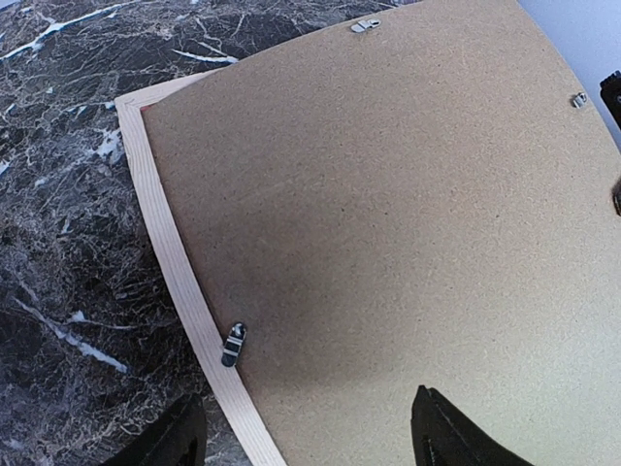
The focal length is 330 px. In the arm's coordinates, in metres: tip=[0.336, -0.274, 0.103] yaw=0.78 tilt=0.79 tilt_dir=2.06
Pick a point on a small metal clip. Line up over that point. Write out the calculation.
Small metal clip: pixel (234, 344)
Where the gripper would land: (269, 383)
Gap right in the image ≈ -0.018 m
Gap up in the image ≈ 0.021 m
Image right, in the arm's axes = (cos(yaw), sin(yaw)) = (cos(0.78), sin(0.78)) = (0.711, 0.703)
Image up, in the arm's axes = (-sin(yaw), cos(yaw)) = (-0.703, 0.711)
Move = gap right × image right + gap up × image up = -0.018 × (0.711, 0.703) + 0.021 × (-0.703, 0.711) = (-0.028, 0.002) m
Target = tip + move = (0.336, -0.274) + (-0.028, 0.002) = (0.308, -0.272) m
Length of the move = √((-0.028)² + 0.002²) = 0.028 m
Lined up to begin with (within 0.02 m)? 0.028 ≥ 0.02, so no
